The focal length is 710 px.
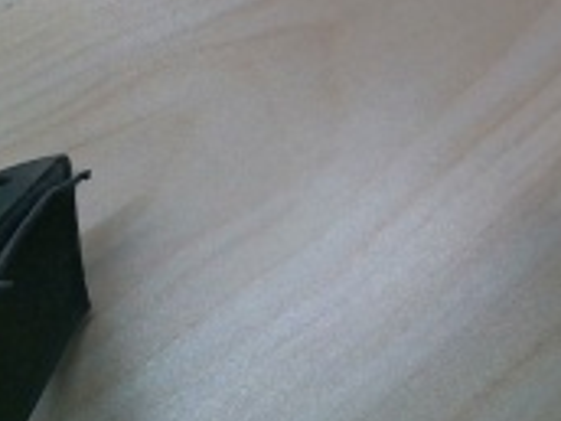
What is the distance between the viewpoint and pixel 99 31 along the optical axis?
12.4cm

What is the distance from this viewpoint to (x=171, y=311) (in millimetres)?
104

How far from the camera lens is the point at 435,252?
107mm

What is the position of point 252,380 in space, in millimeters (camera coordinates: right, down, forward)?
(-4, 23, 100)

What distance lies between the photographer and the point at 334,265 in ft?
0.35

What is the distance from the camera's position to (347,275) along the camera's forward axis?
10.5 centimetres

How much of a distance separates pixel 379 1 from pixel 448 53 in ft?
0.05

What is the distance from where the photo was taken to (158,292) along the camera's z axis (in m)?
0.10

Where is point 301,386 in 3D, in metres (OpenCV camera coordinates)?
(0.003, 0.024, 0.099)

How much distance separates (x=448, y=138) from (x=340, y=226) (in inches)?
0.94

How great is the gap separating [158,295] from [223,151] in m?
0.03

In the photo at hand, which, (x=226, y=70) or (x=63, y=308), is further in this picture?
(x=226, y=70)

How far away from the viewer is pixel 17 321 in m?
0.08

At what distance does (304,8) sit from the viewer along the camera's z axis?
0.13m

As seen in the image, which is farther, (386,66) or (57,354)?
(386,66)

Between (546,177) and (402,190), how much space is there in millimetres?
23

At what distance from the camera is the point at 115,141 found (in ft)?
0.38

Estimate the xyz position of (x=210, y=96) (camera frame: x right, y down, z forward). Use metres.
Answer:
(-0.012, -0.019, 0.118)
